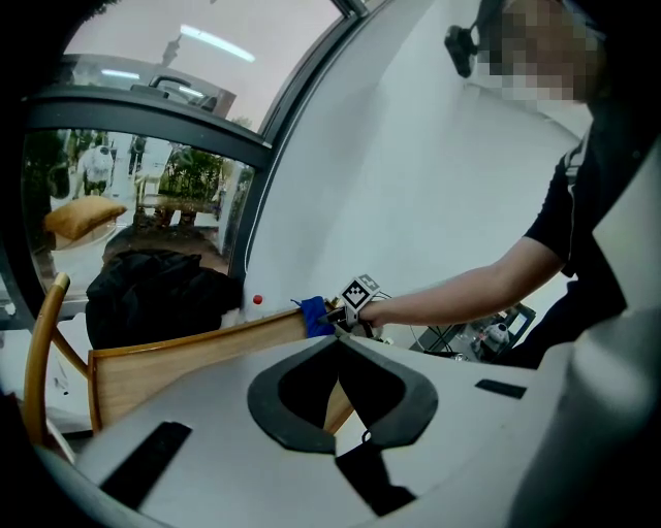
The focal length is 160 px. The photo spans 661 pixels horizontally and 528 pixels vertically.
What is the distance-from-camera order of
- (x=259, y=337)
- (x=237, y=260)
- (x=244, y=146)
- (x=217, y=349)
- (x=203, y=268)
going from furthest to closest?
1. (x=237, y=260)
2. (x=203, y=268)
3. (x=244, y=146)
4. (x=259, y=337)
5. (x=217, y=349)

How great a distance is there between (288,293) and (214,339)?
0.258 meters

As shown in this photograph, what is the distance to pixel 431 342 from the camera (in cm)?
76.1

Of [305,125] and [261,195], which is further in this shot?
[261,195]

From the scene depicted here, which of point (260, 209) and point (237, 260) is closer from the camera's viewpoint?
point (260, 209)

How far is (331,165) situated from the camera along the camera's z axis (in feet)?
1.164

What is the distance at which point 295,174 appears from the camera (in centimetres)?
41.6

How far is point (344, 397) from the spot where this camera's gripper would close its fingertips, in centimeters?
30.7

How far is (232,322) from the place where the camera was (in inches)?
20.44

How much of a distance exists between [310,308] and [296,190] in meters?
0.347

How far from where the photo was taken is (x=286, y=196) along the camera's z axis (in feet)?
1.450

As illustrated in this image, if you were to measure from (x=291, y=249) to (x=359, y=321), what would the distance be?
0.271m

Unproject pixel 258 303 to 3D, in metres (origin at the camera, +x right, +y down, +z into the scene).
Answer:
(-0.252, 0.143, 0.494)

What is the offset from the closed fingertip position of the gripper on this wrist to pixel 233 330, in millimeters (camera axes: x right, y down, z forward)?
(-225, 98, 184)

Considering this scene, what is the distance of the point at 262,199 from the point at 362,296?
17.83 inches

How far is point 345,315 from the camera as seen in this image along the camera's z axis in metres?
0.374

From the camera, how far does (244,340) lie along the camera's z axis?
11.58 inches

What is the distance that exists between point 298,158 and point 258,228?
27.9cm

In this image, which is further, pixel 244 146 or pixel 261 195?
pixel 261 195

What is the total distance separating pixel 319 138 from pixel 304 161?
0.077 m

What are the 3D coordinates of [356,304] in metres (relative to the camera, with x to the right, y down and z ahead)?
(0.056, 0.100, 0.353)

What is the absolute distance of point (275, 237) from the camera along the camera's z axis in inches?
18.86

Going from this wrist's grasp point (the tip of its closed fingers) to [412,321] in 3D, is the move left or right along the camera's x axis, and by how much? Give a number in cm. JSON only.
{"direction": "right", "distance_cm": 16.0}

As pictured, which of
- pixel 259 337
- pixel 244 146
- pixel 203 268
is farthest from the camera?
pixel 203 268

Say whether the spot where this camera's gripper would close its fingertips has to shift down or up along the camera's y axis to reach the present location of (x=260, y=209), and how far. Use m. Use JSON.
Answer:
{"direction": "up", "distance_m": 0.239}

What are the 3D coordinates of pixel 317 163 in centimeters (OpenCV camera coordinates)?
(-4.0, -26.4, 37.5)

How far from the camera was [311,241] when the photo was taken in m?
0.432
